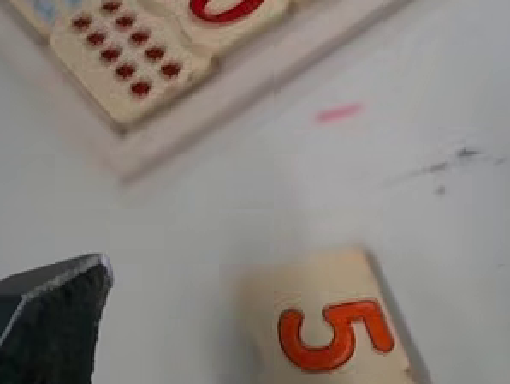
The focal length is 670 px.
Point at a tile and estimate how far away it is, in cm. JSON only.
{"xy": [317, 314], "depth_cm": 13.8}
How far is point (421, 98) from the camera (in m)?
0.164
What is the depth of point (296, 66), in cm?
16.7
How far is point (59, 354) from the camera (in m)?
0.081
